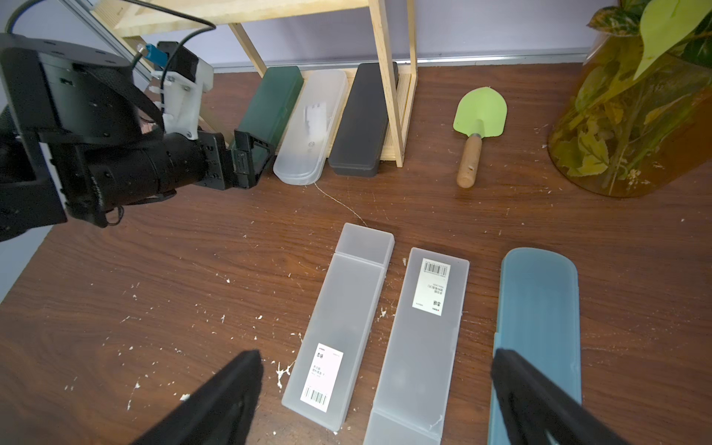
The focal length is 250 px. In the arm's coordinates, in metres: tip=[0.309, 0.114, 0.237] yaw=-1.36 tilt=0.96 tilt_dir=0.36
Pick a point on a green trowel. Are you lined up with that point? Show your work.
Green trowel: pixel (480, 115)
Where the gripper would land, going straight down: (406, 364)
Offset right in the image ≈ 0.137 m
Offset up in the image ≈ 0.325 m
Image right, in the arm's axes = (cos(yaw), sin(yaw)) = (cos(-1.36), sin(-1.36)) = (0.209, -0.978)
Image up, in the arm's axes = (-sin(yaw), cos(yaw)) = (0.978, 0.209)
Move = offset right × image right + offset up × image up = 0.137 × (0.209, -0.978) + 0.325 × (0.978, 0.209) = (0.346, -0.066) m
Goal = tip + move = (0.309, 0.114) + (0.346, -0.066) = (0.655, 0.048) m
Distance to move = √(0.346² + (-0.066)²) = 0.352 m
Lined up (within 0.02 m)? 0.352 ≥ 0.02, so no
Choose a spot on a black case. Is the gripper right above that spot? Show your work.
Black case: pixel (354, 156)
Where the gripper would land, going straight down: (406, 364)
Offset right in the image ≈ -0.055 m
Offset up in the image ≈ 0.249 m
Image right, in the arm's axes = (cos(yaw), sin(yaw)) = (cos(-1.36), sin(-1.36)) = (0.209, -0.978)
Image up, in the arm's axes = (-sin(yaw), cos(yaw)) = (0.978, 0.209)
Move = offset right × image right + offset up × image up = -0.055 × (0.209, -0.978) + 0.249 × (0.978, 0.209) = (0.232, 0.106) m
Goal = tip + move = (0.309, 0.114) + (0.232, 0.106) = (0.541, 0.220) m
Distance to move = √(0.232² + 0.106²) = 0.255 m
Lined up (within 0.02 m)? 0.255 ≥ 0.02, so no
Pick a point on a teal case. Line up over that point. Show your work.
Teal case: pixel (537, 312)
Where the gripper would land, going straight down: (406, 364)
Offset right in the image ≈ 0.142 m
Offset up in the image ≈ 0.046 m
Image right, in the arm's axes = (cos(yaw), sin(yaw)) = (cos(-1.36), sin(-1.36)) = (0.209, -0.978)
Image up, in the arm's axes = (-sin(yaw), cos(yaw)) = (0.978, 0.209)
Move = offset right × image right + offset up × image up = 0.142 × (0.209, -0.978) + 0.046 × (0.978, 0.209) = (0.075, -0.129) m
Goal = tip + move = (0.309, 0.114) + (0.075, -0.129) = (0.384, -0.015) m
Distance to move = √(0.075² + (-0.129)²) = 0.149 m
Lined up already (within 0.02 m)? 0.149 ≥ 0.02, so no
